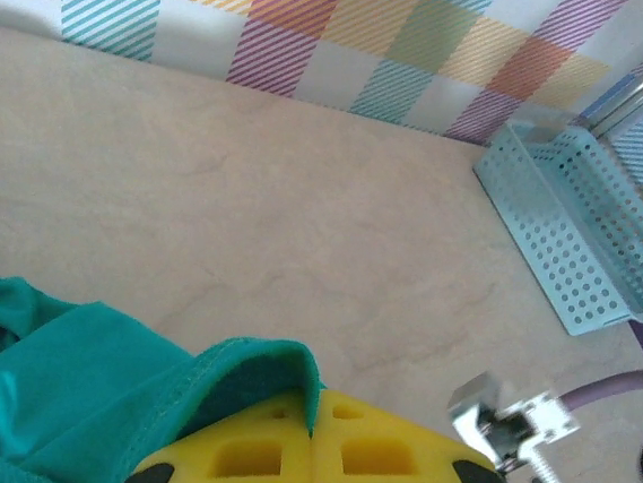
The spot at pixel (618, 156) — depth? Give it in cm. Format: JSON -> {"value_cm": 73.3}
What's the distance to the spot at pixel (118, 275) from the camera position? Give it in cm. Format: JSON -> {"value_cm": 34.4}
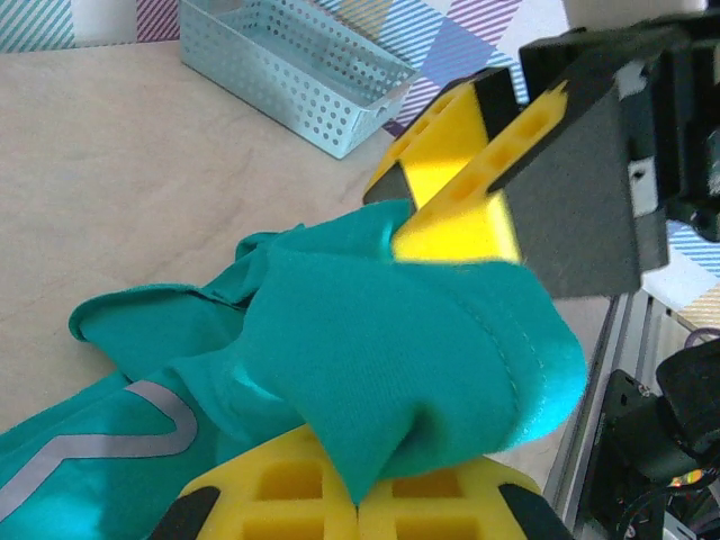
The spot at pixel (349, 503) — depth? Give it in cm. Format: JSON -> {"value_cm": 6.0}
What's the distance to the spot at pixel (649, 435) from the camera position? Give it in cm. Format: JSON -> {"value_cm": 38.0}
